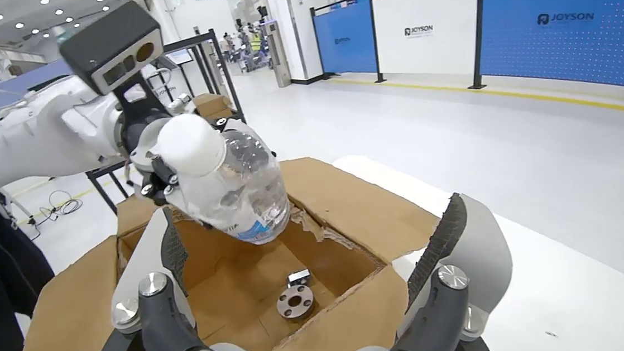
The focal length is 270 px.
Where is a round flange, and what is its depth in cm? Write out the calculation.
Position in the image: (296, 304)
Edge pixels: (277, 302), (314, 302)
Apparent size = 314 - 277 = 37 px
Physical size ≈ 5.5 cm
Distance = focal length * physical size / apparent size = 270 * 5.5 / 37 = 40.1 cm
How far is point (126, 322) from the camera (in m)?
0.085
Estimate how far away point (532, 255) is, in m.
0.369
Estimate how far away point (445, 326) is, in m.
0.068
